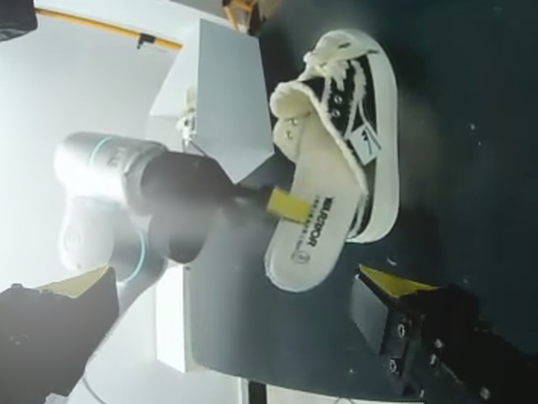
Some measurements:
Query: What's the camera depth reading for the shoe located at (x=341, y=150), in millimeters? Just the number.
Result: 286
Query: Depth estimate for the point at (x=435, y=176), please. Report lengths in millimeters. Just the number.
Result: 282
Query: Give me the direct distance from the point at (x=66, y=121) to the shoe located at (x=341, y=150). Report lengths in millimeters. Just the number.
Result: 1755
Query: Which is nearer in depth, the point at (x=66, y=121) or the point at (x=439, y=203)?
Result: point at (x=439, y=203)
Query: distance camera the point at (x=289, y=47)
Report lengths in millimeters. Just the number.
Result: 527
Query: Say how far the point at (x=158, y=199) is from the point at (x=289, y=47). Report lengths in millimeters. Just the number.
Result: 371
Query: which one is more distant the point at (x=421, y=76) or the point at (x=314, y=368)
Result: point at (x=314, y=368)
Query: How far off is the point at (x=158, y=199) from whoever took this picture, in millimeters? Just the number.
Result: 324
